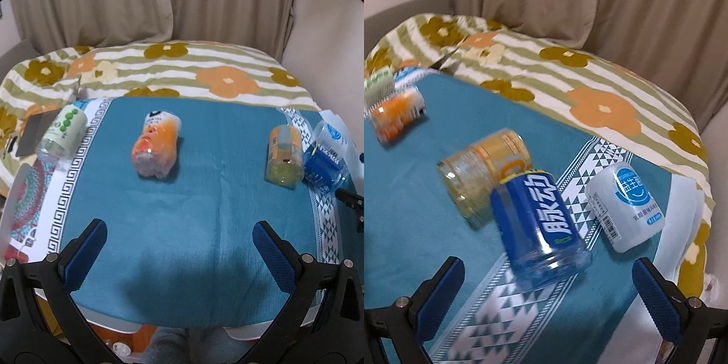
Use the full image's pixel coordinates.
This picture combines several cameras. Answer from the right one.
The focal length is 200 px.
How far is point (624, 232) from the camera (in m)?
0.166
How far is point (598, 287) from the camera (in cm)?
18.1
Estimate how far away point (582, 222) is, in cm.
21.3
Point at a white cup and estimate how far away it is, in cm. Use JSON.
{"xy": [624, 204], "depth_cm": 16.6}
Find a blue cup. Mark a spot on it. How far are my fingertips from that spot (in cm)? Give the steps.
Where the fingertips would meet: at (548, 257), depth ≈ 12.9 cm
Blue cup: at (540, 221), depth ≈ 13.9 cm
Forward = object depth - fingertip depth = 13.9 - 12.9 = 1.0 cm
Right of the fingertips ≈ -0.6 cm
Down from the fingertips ≈ -2.3 cm
Straight-line distance = sqrt(forward^2 + right^2 + down^2) = sqrt(1.0^2 + (-0.6)^2 + (-2.3)^2) = 2.6 cm
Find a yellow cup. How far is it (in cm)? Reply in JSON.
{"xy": [484, 173], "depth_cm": 16.1}
